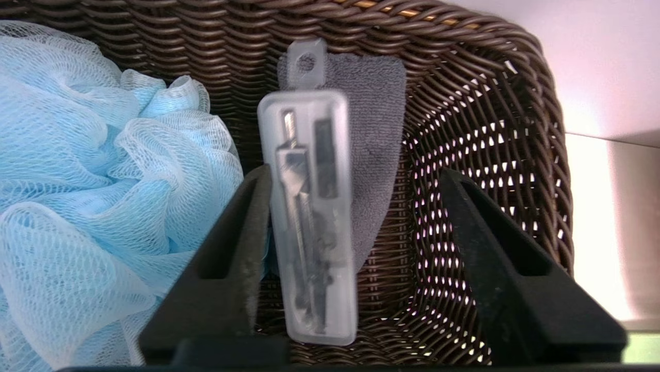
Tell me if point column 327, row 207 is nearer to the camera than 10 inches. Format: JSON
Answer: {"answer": true}
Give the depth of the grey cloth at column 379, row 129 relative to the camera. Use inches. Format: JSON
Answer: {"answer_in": 6.7}
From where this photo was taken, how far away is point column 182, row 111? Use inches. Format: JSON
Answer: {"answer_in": 5.1}
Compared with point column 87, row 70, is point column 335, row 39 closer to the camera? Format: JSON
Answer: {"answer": false}
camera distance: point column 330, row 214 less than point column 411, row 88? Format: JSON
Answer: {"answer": true}
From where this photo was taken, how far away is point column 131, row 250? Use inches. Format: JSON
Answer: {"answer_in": 4.1}
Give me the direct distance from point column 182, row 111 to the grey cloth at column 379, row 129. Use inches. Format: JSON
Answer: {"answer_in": 3.6}
